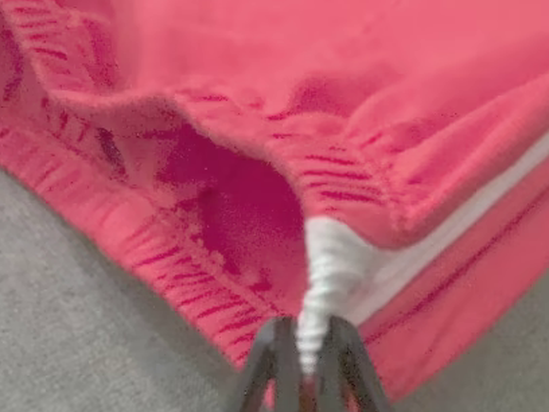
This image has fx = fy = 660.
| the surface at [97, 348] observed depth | 15 cm |
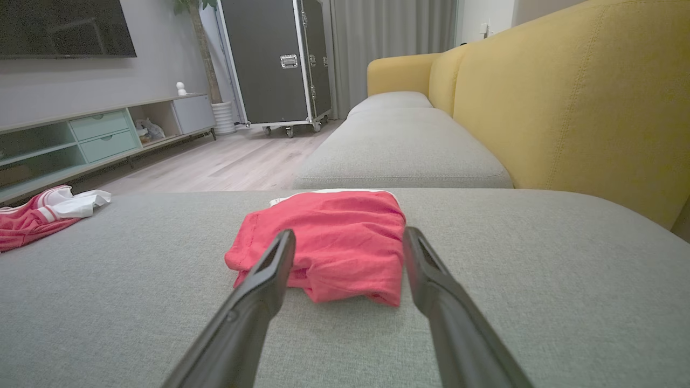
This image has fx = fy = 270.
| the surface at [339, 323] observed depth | 22 cm |
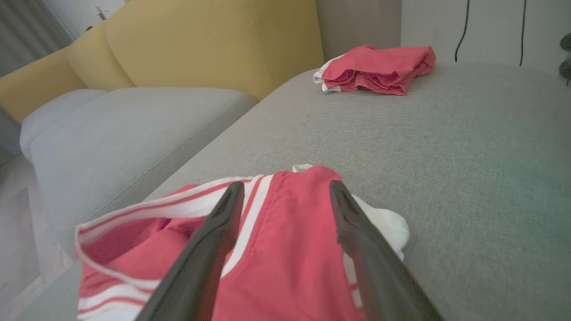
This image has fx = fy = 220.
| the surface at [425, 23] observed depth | 73 cm |
